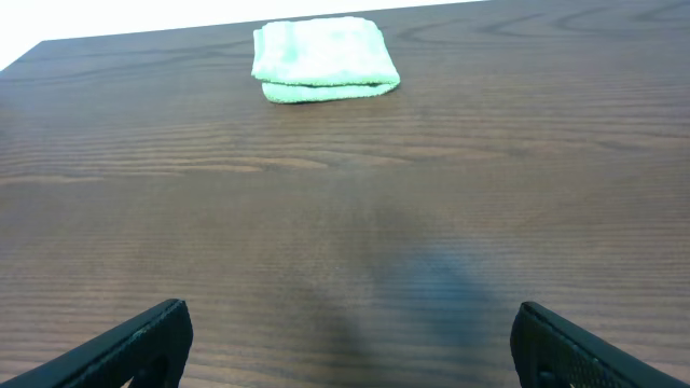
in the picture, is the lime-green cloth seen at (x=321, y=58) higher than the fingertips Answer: yes
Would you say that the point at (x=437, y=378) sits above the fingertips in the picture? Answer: no
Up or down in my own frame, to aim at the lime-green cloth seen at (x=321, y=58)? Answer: up
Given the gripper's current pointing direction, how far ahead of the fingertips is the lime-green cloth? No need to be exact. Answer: roughly 33 cm
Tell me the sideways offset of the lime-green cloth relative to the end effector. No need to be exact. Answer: left by 3 cm
